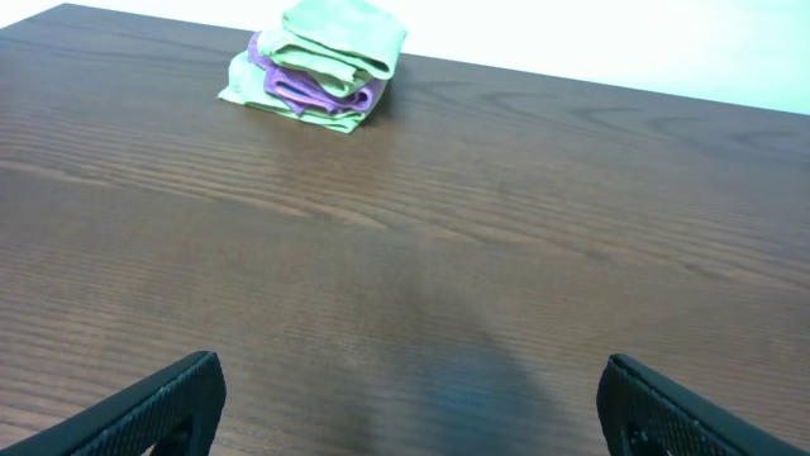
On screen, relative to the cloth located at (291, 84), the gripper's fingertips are lower.
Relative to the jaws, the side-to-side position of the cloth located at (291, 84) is 108 millimeters left.
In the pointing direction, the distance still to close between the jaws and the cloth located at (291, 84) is 330 millimeters.
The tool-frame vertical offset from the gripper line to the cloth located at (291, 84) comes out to 25 millimeters up.
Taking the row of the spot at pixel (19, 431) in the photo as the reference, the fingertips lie above it.
